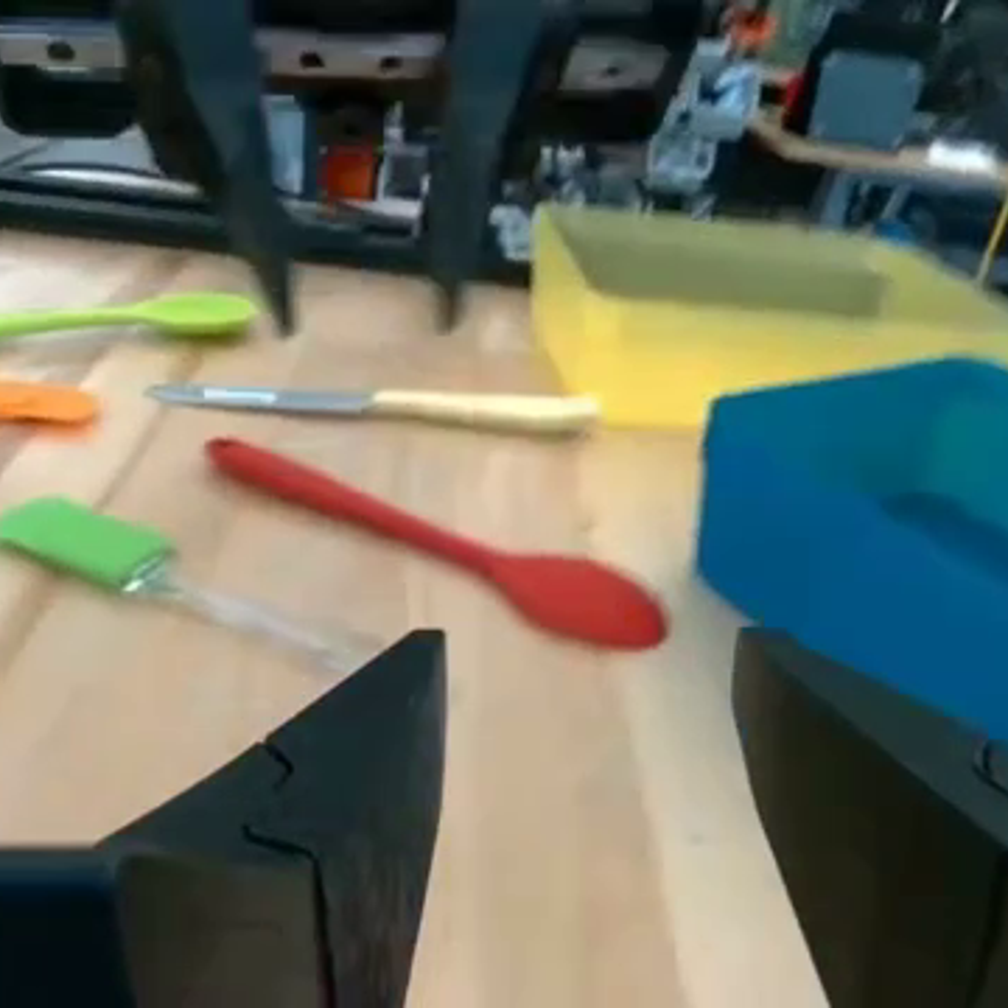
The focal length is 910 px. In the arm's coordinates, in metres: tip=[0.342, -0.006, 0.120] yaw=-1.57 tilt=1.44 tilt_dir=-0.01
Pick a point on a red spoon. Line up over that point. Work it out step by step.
Red spoon: pixel (443, 547)
Spot straight below the gripper: below the picture
Error right in the picture ≈ -0.022 m
Error up in the picture ≈ 0.211 m
Picture right, in the arm's axes = (cos(yaw), sin(yaw)) = (cos(-1.57), sin(-1.57)) = (0.001, -1.000)
Picture up, in the arm's axes = (-sin(yaw), cos(yaw)) = (1.000, 0.001)
Move = error right * picture right + error up * picture up = -0.022 * (0.001, -1.000) + 0.211 * (1.000, 0.001) = (0.211, 0.022) m
New position = tip + move = (0.342, -0.006) + (0.211, 0.022) = (0.553, 0.016) m
Distance to move = sqrt(0.211^2 + 0.022^2) = 0.212 m
Lined up before the move (within 0.02 m)? 0.212 >= 0.02, so no
